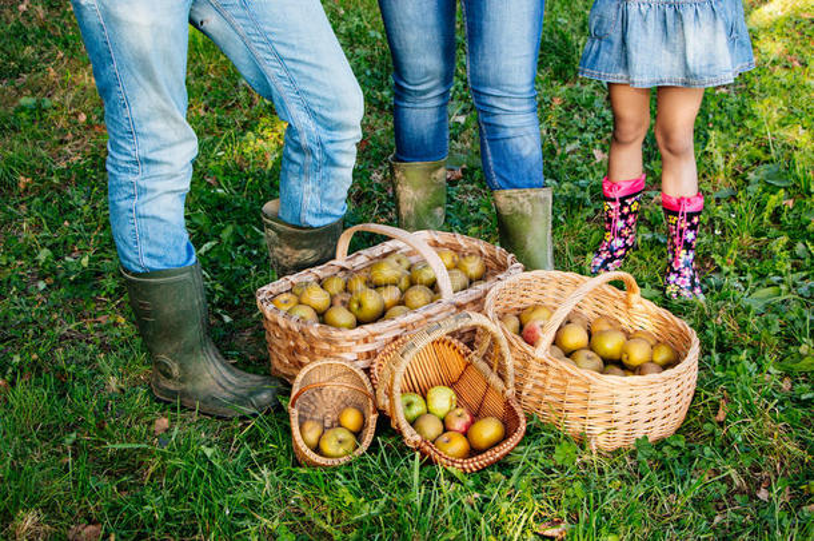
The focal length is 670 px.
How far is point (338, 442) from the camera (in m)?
2.191
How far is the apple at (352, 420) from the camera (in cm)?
228.1
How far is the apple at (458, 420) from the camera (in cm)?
227.5
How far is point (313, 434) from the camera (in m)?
2.233
